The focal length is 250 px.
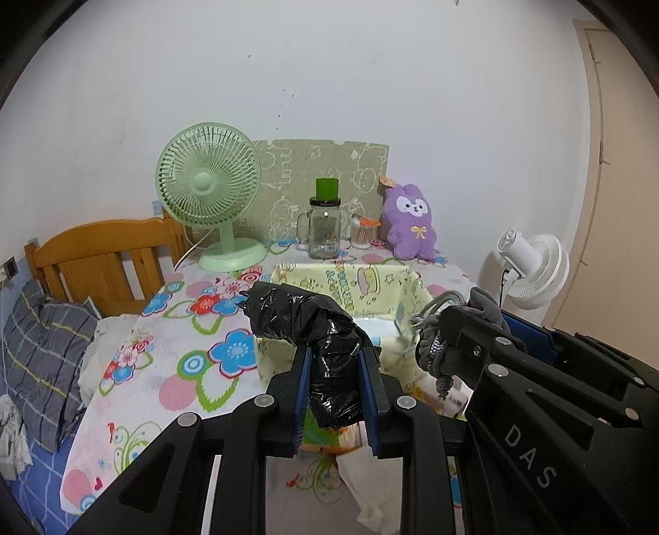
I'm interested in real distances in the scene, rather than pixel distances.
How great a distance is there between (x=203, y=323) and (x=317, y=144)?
1.682 ft

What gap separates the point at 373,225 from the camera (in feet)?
2.00

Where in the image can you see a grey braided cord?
(433, 350)

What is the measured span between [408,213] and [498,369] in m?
0.60

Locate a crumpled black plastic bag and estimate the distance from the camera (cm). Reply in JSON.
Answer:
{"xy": [305, 325], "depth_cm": 11.7}

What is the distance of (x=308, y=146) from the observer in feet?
1.93

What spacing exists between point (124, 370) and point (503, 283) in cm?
99.7

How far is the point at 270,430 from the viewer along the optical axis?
66mm

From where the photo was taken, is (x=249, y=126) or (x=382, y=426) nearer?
(x=382, y=426)

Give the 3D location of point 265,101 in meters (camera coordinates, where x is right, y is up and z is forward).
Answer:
(-0.171, 0.476, 0.503)

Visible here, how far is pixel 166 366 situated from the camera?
28.9 cm

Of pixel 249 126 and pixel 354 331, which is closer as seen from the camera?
pixel 354 331

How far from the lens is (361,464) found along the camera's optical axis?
182 millimetres

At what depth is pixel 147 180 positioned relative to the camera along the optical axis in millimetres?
538

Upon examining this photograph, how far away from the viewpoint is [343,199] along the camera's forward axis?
2.215ft

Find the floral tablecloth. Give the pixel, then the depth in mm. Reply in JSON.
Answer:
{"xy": [185, 329], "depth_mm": 357}

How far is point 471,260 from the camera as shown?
32.86 inches

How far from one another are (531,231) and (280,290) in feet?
3.69

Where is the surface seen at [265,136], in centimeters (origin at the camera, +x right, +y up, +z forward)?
(-17.3, 39.2, 55.5)

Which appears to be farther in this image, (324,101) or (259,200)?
(259,200)
